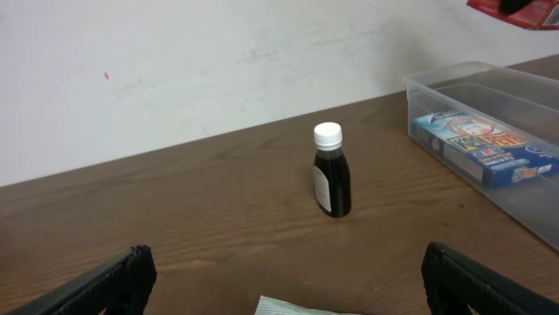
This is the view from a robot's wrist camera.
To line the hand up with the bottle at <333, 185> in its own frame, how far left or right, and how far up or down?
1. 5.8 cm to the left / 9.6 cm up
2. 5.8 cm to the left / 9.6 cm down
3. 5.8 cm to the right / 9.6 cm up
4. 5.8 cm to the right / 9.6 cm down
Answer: 4. 5.8 cm to the right / 9.6 cm down
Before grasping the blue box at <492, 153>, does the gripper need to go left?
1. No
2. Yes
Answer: 1. No
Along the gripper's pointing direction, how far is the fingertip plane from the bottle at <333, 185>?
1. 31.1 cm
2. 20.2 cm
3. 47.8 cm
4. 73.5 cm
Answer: 2. 20.2 cm
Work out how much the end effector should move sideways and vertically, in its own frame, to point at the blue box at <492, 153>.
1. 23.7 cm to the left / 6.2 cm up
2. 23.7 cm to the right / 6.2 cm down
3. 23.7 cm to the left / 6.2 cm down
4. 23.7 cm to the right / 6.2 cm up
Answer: 2. 23.7 cm to the right / 6.2 cm down
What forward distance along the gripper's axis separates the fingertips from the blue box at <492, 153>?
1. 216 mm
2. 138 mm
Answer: 1. 216 mm
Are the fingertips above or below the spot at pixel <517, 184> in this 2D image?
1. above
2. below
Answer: 2. below
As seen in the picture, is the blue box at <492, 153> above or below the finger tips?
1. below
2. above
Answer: 2. above
